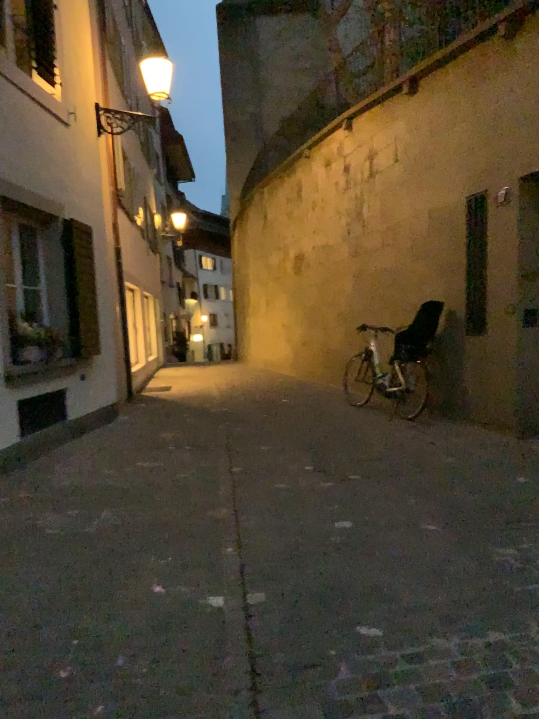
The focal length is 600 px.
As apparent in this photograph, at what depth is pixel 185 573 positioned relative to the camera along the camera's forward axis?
308 cm

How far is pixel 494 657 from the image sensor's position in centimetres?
219

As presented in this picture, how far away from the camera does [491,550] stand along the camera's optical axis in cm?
308

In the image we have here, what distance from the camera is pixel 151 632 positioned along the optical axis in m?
2.51

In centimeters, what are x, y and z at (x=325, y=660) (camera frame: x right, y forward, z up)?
(22, 226, -116)

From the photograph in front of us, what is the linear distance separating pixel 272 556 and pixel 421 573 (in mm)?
805

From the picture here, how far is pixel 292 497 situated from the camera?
14.0ft

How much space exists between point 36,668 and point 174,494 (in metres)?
2.10

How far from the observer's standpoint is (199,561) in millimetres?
3211

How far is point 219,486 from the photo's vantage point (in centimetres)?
455

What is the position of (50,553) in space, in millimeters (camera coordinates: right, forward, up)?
(-1203, 3301, -1114)

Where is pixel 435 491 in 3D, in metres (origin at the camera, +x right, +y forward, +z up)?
(1.15, 4.11, -0.96)

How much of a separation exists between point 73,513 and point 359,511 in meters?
1.86

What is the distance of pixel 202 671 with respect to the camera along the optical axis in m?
2.22

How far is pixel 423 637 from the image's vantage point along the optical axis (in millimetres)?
2352
